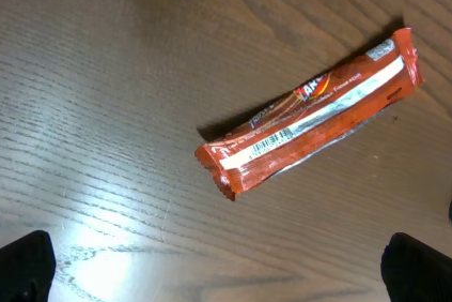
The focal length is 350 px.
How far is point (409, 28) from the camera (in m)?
0.255
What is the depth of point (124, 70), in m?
0.227
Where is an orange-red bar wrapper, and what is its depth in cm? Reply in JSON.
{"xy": [322, 111], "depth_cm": 24.4}
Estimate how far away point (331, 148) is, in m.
0.281
